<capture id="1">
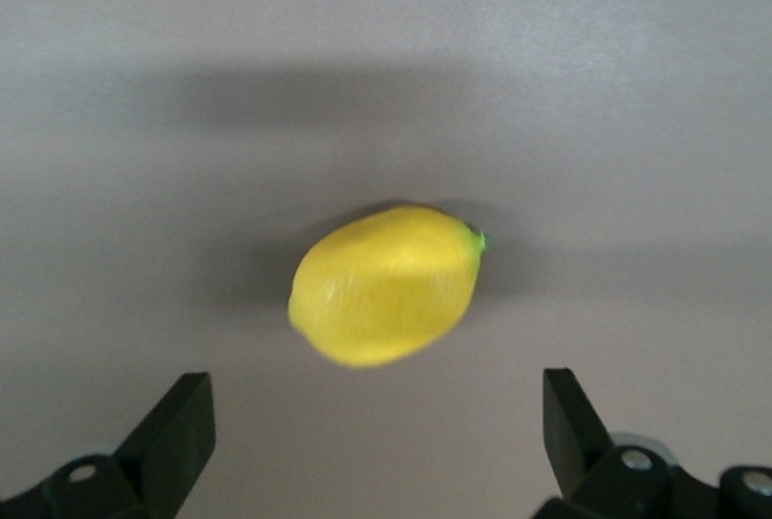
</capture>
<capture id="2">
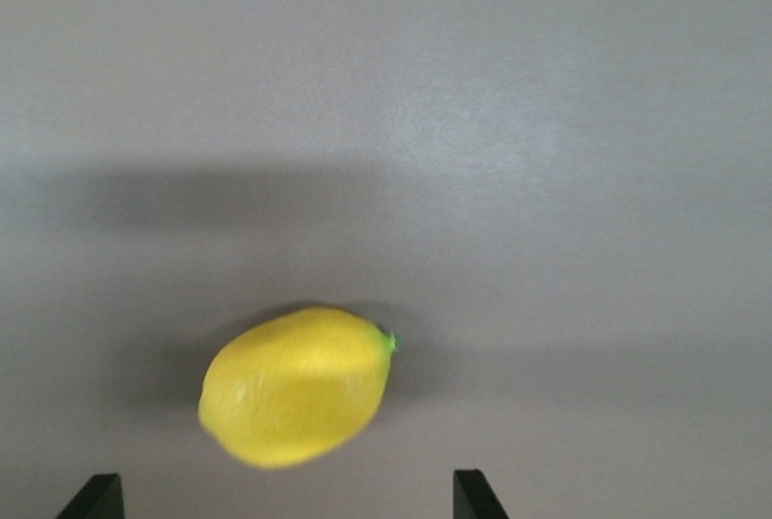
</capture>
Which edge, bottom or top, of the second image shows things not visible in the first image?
top
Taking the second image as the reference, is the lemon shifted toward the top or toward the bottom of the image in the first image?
toward the top
